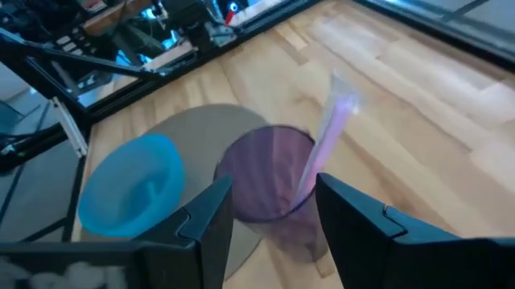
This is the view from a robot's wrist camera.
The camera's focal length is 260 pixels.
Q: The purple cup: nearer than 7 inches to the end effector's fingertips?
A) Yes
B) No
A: A
